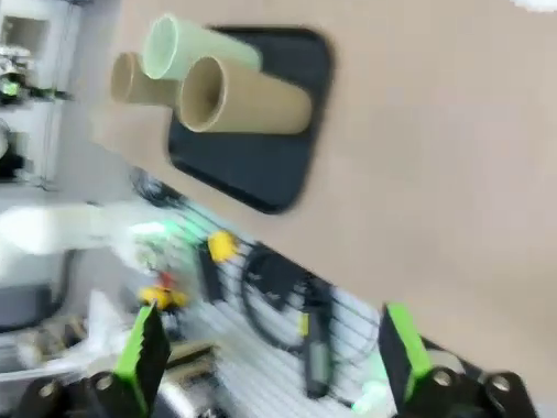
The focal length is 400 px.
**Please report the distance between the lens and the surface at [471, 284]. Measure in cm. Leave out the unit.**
38.5

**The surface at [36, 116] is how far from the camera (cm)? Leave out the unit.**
348.3

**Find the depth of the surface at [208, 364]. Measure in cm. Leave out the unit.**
89.2

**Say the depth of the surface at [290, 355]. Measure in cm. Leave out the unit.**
74.0

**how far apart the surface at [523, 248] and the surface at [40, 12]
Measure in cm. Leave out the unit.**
432.3

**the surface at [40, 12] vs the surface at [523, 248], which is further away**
surface at [40, 12]

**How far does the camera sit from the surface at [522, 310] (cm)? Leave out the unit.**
34.7

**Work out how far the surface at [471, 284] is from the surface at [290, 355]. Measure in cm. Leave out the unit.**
44.9

